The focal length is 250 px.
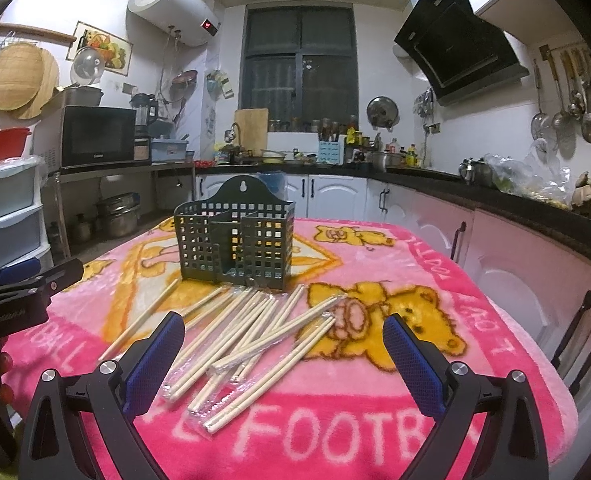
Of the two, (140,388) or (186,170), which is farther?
(186,170)

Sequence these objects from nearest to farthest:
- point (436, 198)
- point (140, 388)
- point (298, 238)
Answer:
1. point (140, 388)
2. point (298, 238)
3. point (436, 198)

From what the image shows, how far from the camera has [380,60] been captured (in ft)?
5.904

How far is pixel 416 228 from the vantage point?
813mm

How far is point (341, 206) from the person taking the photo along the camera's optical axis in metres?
1.687

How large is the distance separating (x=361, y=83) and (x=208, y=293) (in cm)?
232.9

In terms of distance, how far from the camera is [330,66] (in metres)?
1.968

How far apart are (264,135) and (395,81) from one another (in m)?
1.371

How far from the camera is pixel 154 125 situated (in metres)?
1.303

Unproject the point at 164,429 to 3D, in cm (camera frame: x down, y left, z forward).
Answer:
(14.2, 9.6, 12.2)

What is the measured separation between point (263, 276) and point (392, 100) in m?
2.261

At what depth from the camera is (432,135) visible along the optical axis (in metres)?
1.610

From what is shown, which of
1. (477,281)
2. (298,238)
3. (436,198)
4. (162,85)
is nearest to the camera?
(477,281)

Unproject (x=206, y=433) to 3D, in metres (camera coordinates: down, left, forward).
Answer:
(0.141, 0.063, 0.128)

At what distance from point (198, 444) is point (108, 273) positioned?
387mm

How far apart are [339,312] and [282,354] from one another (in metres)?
0.107

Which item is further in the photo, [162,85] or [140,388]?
[162,85]

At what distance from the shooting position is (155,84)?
56.46 inches

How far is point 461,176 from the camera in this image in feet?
3.144

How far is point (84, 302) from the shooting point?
0.262 metres

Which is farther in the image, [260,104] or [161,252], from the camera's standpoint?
[260,104]

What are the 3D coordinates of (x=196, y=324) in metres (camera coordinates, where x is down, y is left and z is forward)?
(0.099, 0.116, 0.260)

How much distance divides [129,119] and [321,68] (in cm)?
190.8
